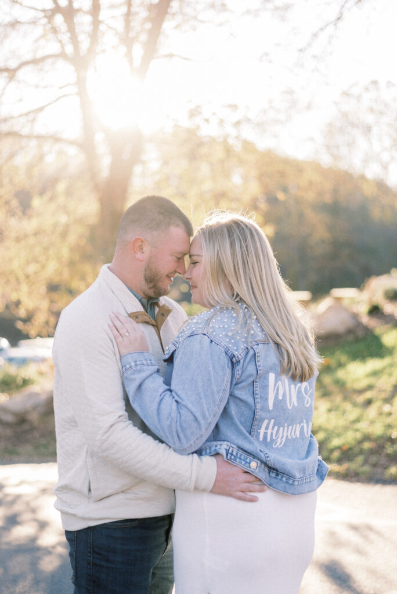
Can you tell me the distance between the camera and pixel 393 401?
779cm

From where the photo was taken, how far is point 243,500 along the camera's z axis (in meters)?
2.07

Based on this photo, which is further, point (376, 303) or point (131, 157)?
point (376, 303)

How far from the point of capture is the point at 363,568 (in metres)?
3.84

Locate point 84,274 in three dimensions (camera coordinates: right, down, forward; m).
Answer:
(-2.11, -0.42, 10.37)

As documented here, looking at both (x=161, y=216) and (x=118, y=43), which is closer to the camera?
(x=161, y=216)

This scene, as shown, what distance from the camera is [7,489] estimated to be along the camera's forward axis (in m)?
5.92

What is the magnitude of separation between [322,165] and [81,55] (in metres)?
7.33

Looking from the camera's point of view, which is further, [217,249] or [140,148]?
[140,148]

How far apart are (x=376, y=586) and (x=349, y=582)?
0.58 feet

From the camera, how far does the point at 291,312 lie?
230 centimetres

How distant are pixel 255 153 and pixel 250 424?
8.35 meters

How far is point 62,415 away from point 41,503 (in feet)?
11.5

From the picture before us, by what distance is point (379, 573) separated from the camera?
376cm

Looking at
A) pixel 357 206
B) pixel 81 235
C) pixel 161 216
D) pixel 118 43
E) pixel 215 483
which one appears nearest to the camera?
pixel 215 483

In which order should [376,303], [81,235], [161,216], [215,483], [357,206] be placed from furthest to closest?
[357,206] → [376,303] → [81,235] → [161,216] → [215,483]

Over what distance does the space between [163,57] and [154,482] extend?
7.74m

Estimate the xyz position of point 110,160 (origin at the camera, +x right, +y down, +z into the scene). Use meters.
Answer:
(-1.50, -2.33, 9.52)

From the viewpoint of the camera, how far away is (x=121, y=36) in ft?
26.1

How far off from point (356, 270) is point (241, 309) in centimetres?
3404

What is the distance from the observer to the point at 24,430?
30.7ft

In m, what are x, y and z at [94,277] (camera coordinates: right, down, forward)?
(-1.89, -0.35, 10.20)

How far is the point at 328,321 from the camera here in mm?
12422
